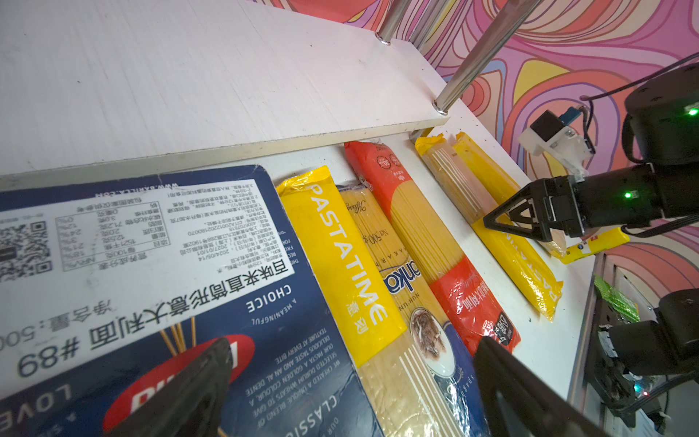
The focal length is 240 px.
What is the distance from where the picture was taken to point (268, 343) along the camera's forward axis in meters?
0.121

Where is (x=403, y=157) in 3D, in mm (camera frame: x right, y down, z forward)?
(88, -90, 412)

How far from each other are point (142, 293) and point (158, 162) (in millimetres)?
83

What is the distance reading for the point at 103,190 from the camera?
11.7 cm

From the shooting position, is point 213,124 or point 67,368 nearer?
point 67,368

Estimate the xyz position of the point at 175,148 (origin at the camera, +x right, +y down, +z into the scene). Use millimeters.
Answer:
(-113, -40, 157)

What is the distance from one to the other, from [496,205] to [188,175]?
42.7 centimetres

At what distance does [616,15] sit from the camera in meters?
0.494

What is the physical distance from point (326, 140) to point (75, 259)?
0.187 meters

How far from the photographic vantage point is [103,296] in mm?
100

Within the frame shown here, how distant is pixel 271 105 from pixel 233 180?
3.75 inches

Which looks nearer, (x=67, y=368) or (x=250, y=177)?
(x=67, y=368)

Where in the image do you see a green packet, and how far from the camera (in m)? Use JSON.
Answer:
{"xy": [615, 302], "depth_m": 0.471}

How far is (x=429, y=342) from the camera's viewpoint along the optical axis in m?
0.218

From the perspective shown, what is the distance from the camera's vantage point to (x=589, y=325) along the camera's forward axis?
1.350 feet

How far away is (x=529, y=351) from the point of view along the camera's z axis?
1.030 feet

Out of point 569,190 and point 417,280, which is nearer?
point 417,280

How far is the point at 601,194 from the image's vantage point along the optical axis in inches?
10.52
